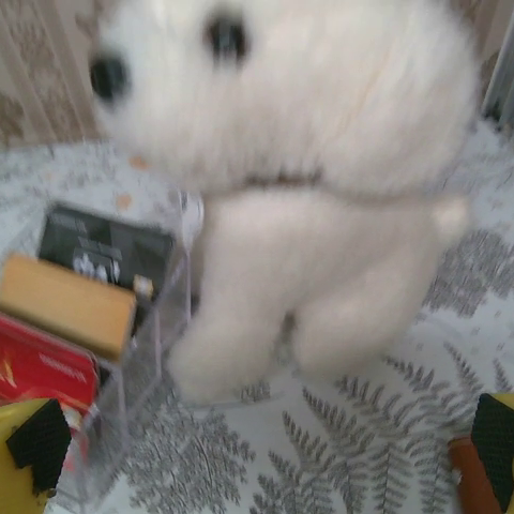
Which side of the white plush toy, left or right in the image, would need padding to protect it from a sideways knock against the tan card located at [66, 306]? Left
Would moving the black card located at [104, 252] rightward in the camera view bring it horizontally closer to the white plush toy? Yes
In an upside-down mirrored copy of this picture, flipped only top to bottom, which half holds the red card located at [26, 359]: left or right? Left
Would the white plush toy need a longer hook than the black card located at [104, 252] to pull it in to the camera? No
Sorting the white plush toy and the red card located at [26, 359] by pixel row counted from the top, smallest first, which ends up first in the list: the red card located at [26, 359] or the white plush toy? The white plush toy
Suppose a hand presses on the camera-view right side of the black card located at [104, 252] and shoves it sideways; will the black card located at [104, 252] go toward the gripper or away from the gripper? Away from the gripper
